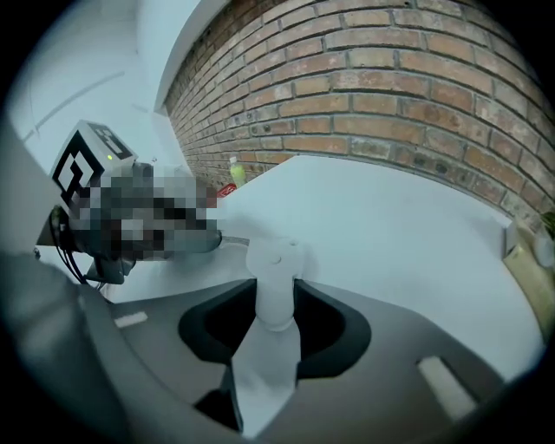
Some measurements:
By what amount is pixel (224, 144) deeper than the white tape measure located at (274, 260)? -> 0.571 m.
i need the depth for pixel (291, 187) -> It's about 0.265 m away.
Now find how far pixel (162, 277) is from the white tape measure located at (274, 260). -> 0.174 m or so.
Please tell me the depth of pixel (261, 216) as seen from the camera. -> Estimated at 0.212 m.
What's the distance to pixel (342, 123) from the camera position? -> The depth is 0.291 m.
What is the depth value of pixel (194, 282)? -> Somewhere near 0.135 m.
